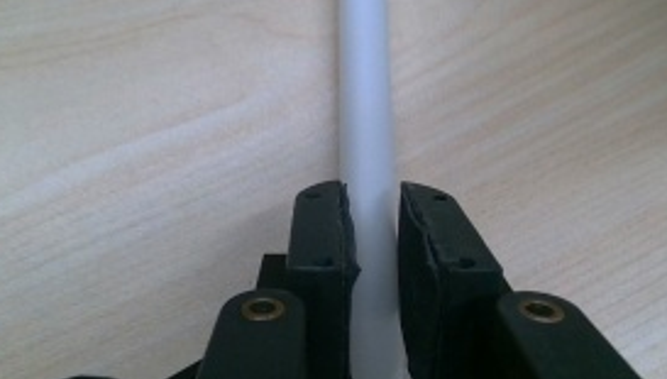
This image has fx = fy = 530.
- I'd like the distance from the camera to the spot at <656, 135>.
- Along the camera's viewing axis, the spot at <656, 135> is 13.3 cm out.
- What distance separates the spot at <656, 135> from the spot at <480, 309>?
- Taking depth into account, the spot at <656, 135> and the spot at <480, 309> are 8.8 cm apart.
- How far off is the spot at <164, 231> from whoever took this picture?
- In this image, the depth of the spot at <164, 231> is roughly 11.7 cm.
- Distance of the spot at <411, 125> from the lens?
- The spot at <411, 125> sits 13.0 cm from the camera.
